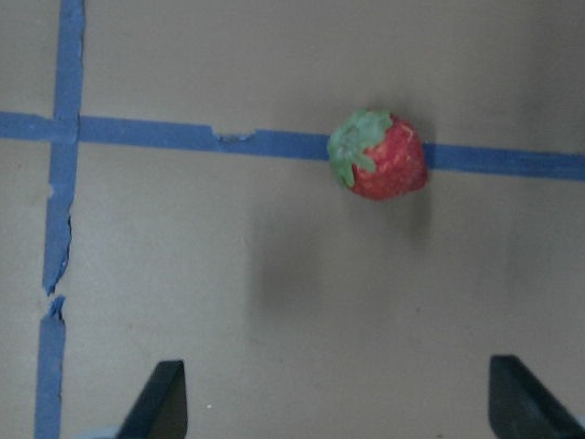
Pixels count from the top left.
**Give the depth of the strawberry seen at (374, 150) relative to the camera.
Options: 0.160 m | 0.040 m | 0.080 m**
0.160 m

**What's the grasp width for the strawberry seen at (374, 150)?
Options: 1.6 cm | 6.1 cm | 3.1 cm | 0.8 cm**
3.1 cm

